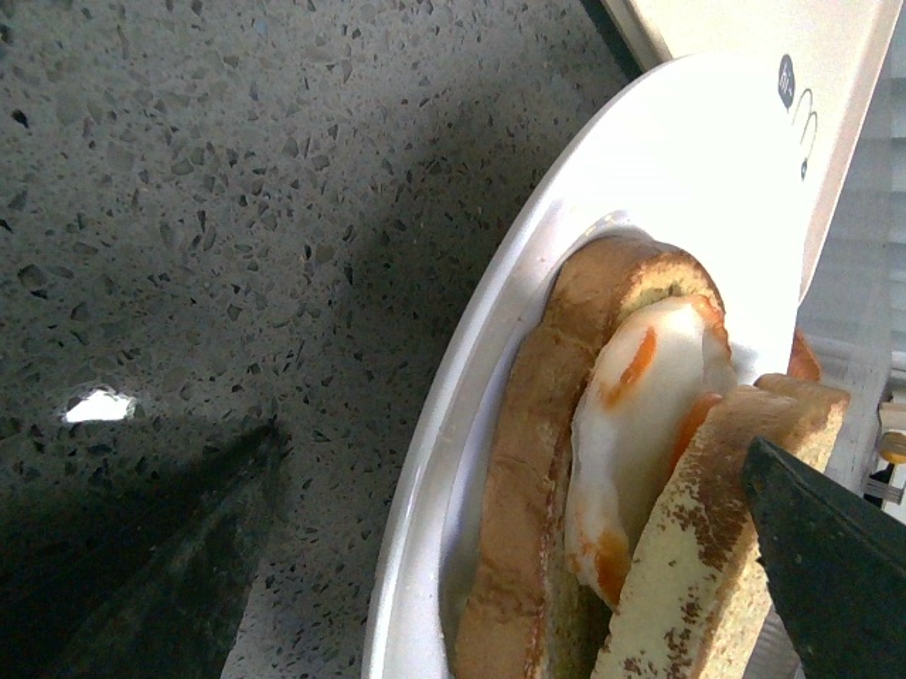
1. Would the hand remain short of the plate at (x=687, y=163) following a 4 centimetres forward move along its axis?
yes
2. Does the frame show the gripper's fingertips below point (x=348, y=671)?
No.
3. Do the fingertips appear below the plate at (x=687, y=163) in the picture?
Yes.
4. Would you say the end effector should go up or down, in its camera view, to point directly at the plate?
Should be up.
